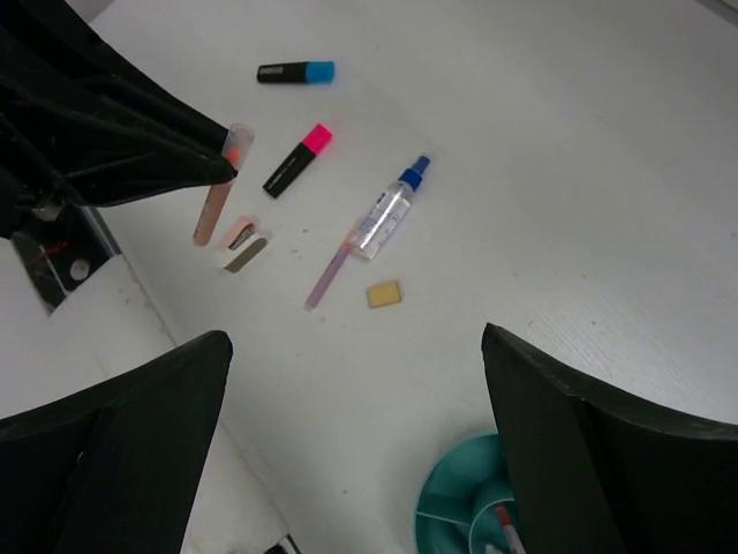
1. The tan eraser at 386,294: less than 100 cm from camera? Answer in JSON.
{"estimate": true}
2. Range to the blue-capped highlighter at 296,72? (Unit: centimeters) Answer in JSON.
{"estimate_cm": 57.5}
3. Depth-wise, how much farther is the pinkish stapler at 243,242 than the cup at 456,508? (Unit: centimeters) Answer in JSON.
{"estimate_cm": 15.8}
